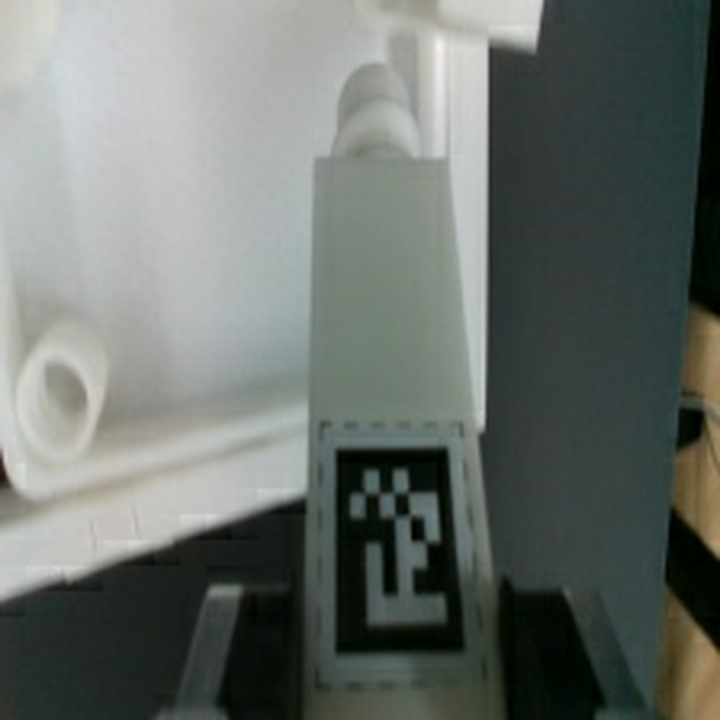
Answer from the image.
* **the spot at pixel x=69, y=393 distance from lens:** 10 inches
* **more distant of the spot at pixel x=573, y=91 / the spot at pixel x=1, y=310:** The spot at pixel x=573, y=91
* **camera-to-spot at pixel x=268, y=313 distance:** 11 inches
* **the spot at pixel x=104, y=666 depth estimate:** 12 inches
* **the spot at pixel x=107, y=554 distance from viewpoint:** 10 inches
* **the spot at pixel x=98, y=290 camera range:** 10 inches
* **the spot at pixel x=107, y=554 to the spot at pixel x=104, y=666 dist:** 3 inches
